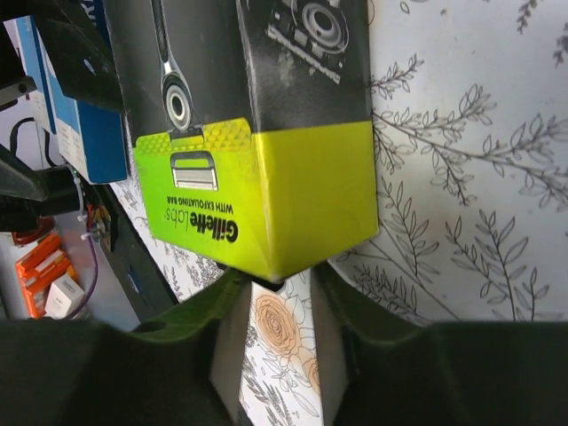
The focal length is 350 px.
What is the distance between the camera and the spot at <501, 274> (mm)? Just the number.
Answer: 106
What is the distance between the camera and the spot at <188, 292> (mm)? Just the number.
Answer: 296
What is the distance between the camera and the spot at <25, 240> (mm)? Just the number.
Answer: 753
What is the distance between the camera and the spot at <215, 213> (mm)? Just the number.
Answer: 124
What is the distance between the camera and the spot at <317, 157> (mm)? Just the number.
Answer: 106
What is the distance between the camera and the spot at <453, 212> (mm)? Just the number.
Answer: 113
